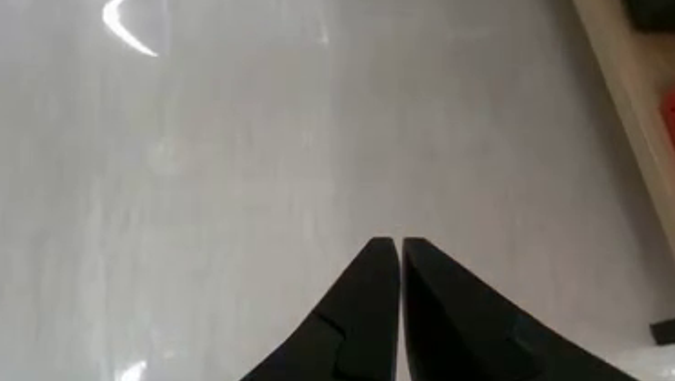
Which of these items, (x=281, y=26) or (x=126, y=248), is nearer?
(x=126, y=248)

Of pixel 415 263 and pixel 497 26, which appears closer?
pixel 415 263

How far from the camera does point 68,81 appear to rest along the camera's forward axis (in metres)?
0.29

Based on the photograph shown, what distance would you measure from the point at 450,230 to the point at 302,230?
0.07 m

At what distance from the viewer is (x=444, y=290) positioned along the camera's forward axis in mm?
82

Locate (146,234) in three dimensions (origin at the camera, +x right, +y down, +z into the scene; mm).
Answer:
(-86, 19, 271)

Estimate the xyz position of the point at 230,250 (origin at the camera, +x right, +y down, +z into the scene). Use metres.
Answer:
(-0.049, 0.027, 0.275)

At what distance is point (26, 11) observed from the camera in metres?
0.30

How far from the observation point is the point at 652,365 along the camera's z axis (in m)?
0.29

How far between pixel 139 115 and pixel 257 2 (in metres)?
0.09

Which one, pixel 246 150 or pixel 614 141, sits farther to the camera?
pixel 614 141

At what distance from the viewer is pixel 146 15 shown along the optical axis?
0.31 metres

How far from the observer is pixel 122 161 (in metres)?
0.28

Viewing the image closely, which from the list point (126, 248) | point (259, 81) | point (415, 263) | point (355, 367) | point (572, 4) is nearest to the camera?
point (355, 367)

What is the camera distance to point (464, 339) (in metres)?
0.07

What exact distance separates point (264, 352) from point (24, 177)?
0.13m

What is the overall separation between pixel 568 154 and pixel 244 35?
7.41 inches

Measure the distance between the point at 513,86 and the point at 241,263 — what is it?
182 mm

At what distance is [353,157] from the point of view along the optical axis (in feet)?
0.99

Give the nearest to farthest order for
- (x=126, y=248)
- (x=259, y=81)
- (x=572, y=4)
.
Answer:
1. (x=126, y=248)
2. (x=259, y=81)
3. (x=572, y=4)

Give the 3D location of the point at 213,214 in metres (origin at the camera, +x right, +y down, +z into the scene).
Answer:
(-0.057, 0.011, 0.279)

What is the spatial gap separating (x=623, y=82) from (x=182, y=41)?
0.23 meters

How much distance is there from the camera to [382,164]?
0.30 metres
